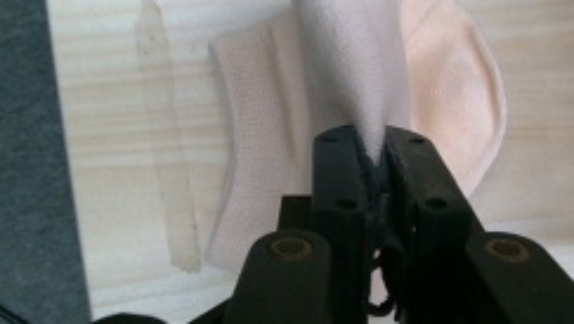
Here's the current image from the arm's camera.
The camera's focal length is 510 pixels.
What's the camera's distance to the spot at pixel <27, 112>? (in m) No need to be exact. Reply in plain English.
It's about 0.79 meters away.
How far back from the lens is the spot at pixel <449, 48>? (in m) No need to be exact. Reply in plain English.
0.16 meters from the camera.
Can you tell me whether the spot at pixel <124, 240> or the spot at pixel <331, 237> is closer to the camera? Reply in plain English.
I'd say the spot at pixel <331, 237>.
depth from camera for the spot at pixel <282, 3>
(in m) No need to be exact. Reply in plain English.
It's 0.16 meters away.
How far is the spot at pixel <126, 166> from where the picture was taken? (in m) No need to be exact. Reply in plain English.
The depth is 0.17 meters.
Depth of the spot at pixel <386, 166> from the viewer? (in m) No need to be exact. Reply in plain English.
I'd say 0.11 meters.
